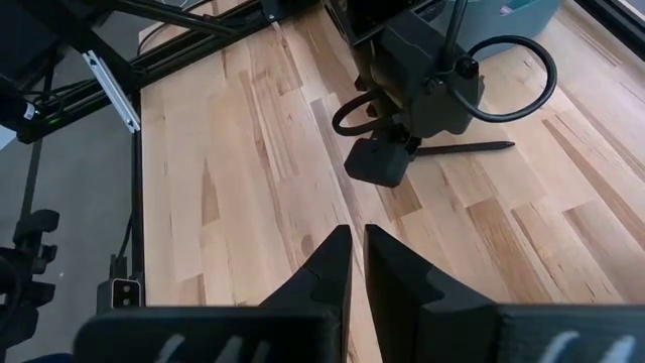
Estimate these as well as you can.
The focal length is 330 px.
How far does the dark stick @ (464, 148) lie from the point of view of this shot? Measure in cm.
About 41.9 cm
How far does the surface at (375, 68) lie from the point of view of this shot? Measure in cm.
About 26.1 cm
How far from the camera would you say the surface at (61, 256) is? Measure in cm.
About 169.4 cm
